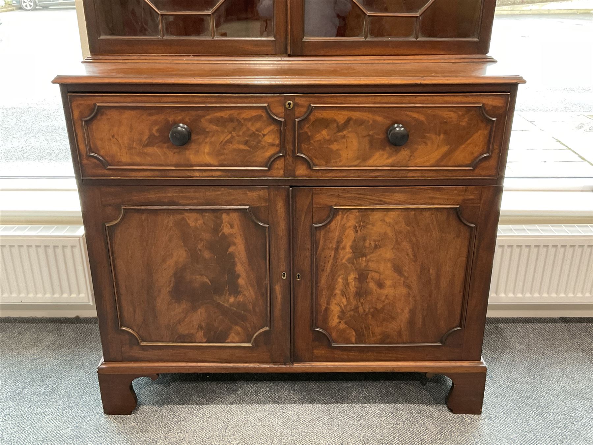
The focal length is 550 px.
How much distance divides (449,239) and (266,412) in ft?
2.74

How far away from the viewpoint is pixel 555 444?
1705mm

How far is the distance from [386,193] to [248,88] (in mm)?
478

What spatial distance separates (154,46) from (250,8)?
31cm

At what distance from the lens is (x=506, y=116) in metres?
1.46

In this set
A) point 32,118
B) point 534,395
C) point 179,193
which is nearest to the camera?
point 179,193

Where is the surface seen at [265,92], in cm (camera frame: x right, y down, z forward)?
(-8, -34, 143)

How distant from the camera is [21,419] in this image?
5.90ft

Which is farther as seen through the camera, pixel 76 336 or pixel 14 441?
pixel 76 336

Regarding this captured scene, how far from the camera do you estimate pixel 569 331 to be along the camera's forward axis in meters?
2.24

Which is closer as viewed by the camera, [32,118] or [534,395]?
[534,395]

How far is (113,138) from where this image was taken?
4.85 ft

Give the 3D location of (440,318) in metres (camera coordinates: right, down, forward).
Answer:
(0.45, 0.30, 1.71)

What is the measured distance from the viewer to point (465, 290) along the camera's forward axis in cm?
167

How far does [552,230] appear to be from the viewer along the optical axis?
2.11 metres

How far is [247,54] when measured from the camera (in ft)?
5.34

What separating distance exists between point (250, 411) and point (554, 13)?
1.88 m

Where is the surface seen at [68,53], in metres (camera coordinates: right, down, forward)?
(-0.89, -0.66, 2.15)

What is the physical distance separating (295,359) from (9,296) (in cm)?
122

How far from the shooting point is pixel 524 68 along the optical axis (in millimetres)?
2215

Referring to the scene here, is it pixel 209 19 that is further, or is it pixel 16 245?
pixel 16 245

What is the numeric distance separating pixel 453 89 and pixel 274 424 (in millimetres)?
1171

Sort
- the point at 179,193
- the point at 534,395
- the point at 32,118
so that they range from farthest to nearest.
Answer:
the point at 32,118 > the point at 534,395 > the point at 179,193
